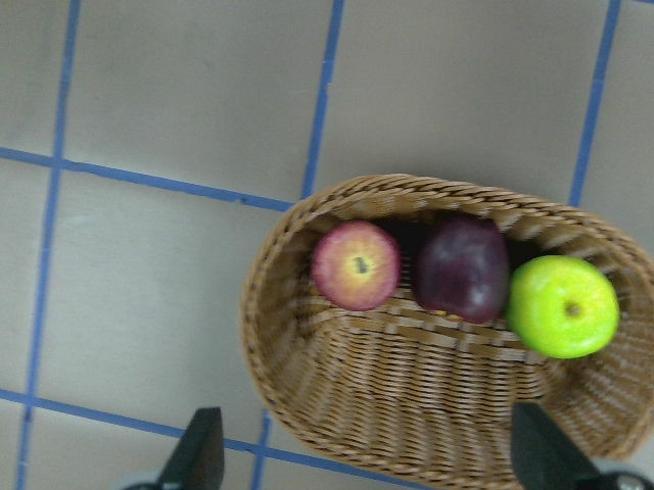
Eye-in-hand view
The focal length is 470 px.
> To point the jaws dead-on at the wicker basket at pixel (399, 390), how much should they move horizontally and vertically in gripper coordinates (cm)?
Right by 5 cm, then down by 10 cm
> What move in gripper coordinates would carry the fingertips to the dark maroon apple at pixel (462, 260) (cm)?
Right by 9 cm, then up by 3 cm, then forward by 20 cm
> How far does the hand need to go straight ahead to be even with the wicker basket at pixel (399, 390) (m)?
0.26 m
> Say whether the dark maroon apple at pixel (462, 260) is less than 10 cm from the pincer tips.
No
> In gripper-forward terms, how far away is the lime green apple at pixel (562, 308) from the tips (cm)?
19 cm
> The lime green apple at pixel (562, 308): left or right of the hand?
Right
